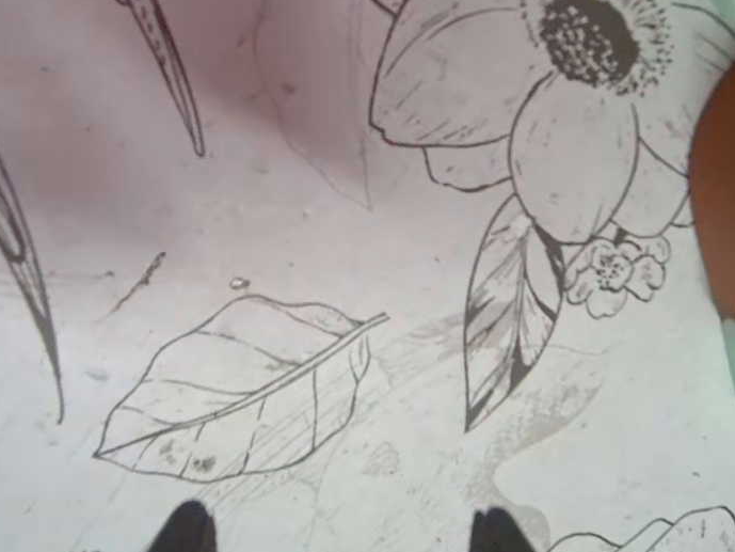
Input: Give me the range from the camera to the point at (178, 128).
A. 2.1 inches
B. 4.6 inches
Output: B
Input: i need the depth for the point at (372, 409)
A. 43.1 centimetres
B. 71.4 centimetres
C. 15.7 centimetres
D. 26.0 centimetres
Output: C
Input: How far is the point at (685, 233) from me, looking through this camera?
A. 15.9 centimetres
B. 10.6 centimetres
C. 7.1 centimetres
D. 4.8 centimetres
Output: A
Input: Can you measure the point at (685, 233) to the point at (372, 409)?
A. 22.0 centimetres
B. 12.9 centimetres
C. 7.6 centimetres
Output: C
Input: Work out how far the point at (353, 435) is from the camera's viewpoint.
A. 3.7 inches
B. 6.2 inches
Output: B
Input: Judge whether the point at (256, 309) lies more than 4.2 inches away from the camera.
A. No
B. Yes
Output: B
